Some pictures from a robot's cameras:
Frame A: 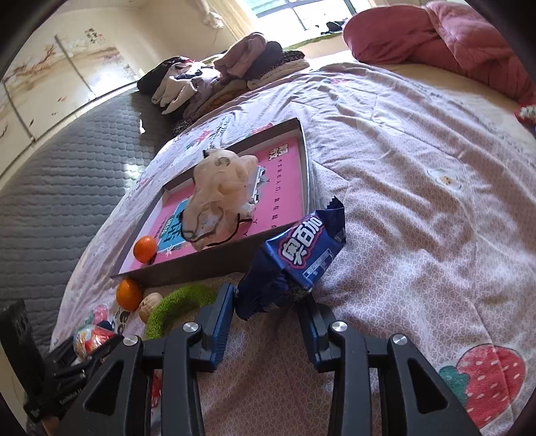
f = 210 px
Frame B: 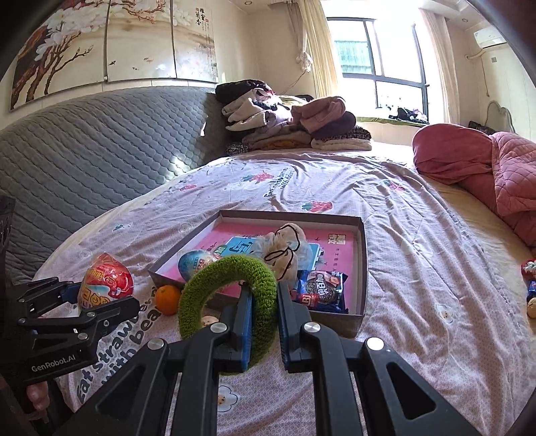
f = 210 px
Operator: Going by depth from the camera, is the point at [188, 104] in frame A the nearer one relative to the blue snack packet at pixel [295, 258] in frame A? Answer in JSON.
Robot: {"estimate": false}
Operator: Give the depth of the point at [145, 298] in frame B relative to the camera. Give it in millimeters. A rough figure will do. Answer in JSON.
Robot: {"estimate_mm": 270}
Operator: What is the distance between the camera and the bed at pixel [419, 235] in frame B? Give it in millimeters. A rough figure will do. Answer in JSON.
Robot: {"estimate_mm": 315}
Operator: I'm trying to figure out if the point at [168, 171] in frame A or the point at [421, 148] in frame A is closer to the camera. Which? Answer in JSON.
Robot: {"estimate": "point at [421, 148] in frame A"}
